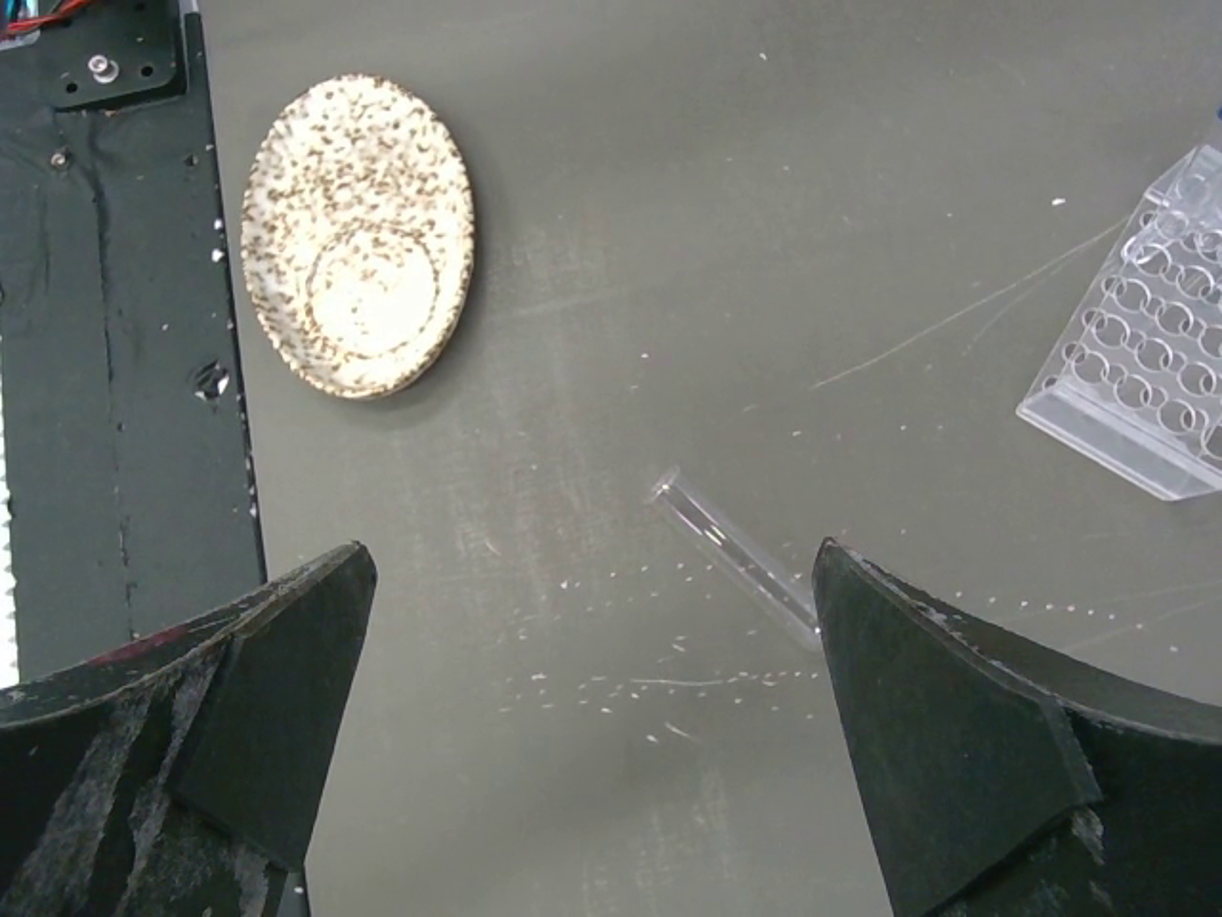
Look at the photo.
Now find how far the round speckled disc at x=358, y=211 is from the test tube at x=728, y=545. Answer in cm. 24.1 centimeters
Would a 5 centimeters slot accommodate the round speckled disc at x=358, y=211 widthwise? nope
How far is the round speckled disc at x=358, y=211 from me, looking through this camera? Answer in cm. 36.7 centimeters
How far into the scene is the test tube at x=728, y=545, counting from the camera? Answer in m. 0.333 meters
